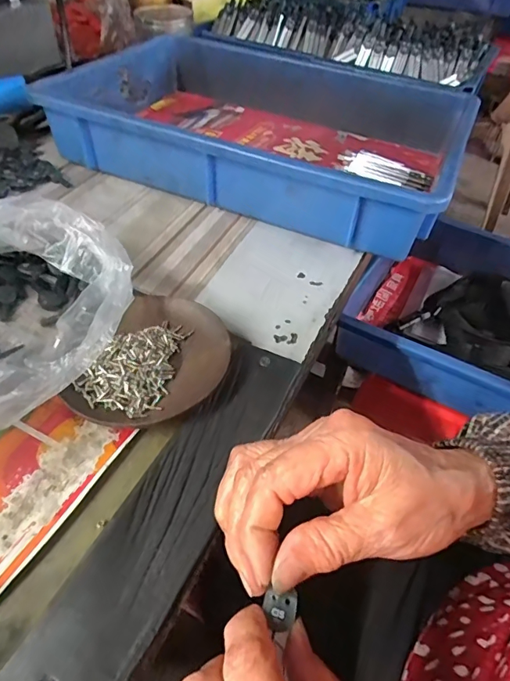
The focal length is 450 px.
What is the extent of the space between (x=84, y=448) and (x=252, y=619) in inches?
5.81

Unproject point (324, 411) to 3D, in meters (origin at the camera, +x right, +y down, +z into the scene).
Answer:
(0.166, 0.170, 1.081)

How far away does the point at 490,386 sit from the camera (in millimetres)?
458

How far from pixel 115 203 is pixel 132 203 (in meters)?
0.018

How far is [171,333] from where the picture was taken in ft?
1.071

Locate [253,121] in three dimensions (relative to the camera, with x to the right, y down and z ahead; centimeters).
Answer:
(-0.3, -30.9, 63.6)

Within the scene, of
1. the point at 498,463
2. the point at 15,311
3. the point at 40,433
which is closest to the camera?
the point at 498,463

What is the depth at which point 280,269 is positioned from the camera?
417 mm

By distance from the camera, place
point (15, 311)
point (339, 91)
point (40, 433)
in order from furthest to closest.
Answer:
point (339, 91), point (15, 311), point (40, 433)

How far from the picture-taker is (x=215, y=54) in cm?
62.7

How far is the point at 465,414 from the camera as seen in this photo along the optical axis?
20.17 inches

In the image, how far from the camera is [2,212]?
33.6 cm

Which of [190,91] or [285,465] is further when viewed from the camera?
[190,91]

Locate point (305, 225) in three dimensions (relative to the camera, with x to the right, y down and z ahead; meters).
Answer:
(0.050, -0.113, 0.443)

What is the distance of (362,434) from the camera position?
197 millimetres

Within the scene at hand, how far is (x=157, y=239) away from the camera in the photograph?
43.6cm

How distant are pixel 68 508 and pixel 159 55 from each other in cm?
60.8

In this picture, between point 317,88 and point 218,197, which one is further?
point 317,88

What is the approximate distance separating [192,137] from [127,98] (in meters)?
0.245

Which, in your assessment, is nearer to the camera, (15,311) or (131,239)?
(15,311)

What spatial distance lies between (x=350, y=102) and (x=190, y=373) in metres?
0.491

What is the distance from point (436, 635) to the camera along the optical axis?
0.990 ft

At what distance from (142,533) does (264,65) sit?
613mm
